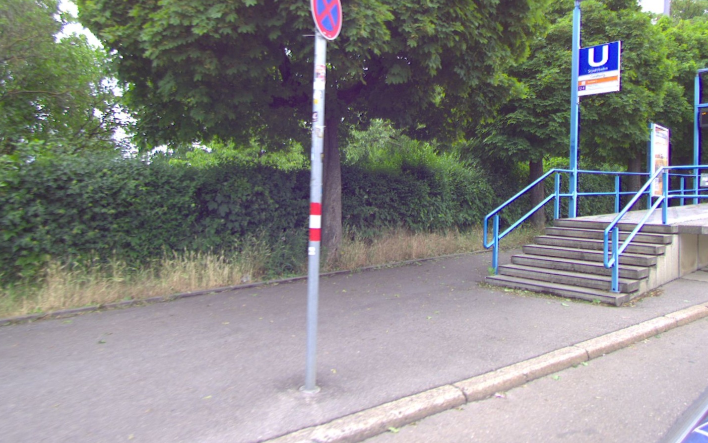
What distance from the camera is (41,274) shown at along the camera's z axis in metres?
5.99

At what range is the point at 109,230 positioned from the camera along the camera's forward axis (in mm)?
6520

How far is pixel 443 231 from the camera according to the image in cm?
1207

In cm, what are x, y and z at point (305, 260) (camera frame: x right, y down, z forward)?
(-86, 66, 872)

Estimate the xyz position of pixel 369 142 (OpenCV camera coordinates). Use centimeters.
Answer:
(47, -241, 1546)

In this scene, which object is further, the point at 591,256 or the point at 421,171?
the point at 421,171

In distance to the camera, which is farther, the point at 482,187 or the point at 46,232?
the point at 482,187

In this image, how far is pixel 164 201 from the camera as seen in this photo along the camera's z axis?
22.9ft

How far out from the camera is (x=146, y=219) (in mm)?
6772

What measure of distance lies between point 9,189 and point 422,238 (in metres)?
7.78

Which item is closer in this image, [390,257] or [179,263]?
[179,263]

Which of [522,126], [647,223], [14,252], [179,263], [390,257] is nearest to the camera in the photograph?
[14,252]

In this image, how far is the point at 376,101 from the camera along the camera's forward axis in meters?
8.38

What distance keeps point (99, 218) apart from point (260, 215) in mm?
2555

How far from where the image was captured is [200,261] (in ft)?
24.1

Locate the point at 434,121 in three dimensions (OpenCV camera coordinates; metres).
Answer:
(1.67, -2.02, 10.37)

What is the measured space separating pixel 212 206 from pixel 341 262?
2.38 metres

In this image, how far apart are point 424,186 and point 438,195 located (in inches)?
19.8

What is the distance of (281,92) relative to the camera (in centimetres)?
773

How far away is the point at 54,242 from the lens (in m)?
5.99

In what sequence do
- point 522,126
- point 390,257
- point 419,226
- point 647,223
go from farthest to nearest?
1. point 522,126
2. point 419,226
3. point 390,257
4. point 647,223

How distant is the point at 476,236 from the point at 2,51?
997 centimetres

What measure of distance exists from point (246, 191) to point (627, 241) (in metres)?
6.01
